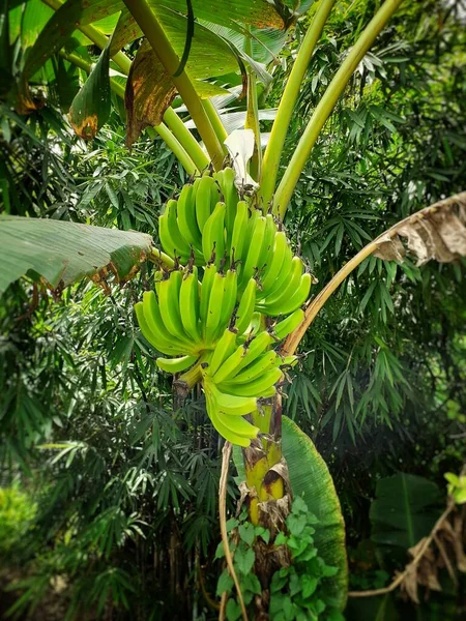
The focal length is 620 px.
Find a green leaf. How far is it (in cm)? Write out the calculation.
Position in the image: (319, 505)
Endpoints: (288, 418), (342, 609)
Apparent size = √((342 - 288)² + (609 - 418)²) = 198 px
True size ≈ 47.7 cm
Depth = focal length · true size / apparent size = 620 · 47.7 / 198 = 149.4 cm
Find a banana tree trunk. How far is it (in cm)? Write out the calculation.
Position in the image: (267, 493)
Endpoints: (267, 400), (267, 609)
Apparent size = 609 - 400 = 209 px
True size ≈ 49.6 cm
Depth = focal length · true size / apparent size = 620 · 49.6 / 209 = 147.1 cm
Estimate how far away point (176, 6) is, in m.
1.515
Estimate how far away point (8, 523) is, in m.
1.582
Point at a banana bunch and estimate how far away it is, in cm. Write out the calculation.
Position in the image: (224, 300)
Endpoints: (213, 174), (236, 443)
Apparent size = √((236 - 213)² + (443 - 174)²) = 270 px
True size ≈ 58.5 cm
Depth = focal length · true size / apparent size = 620 · 58.5 / 270 = 134.3 cm
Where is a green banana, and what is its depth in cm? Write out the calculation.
Position in the image: (191, 304)
Endpoints: (193, 266), (195, 342)
Apparent size = √((195 - 193)² + (342 - 266)²) = 76 px
True size ≈ 15.8 cm
Depth = focal length · true size / apparent size = 620 · 15.8 / 76 = 128.9 cm
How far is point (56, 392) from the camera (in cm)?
175.5
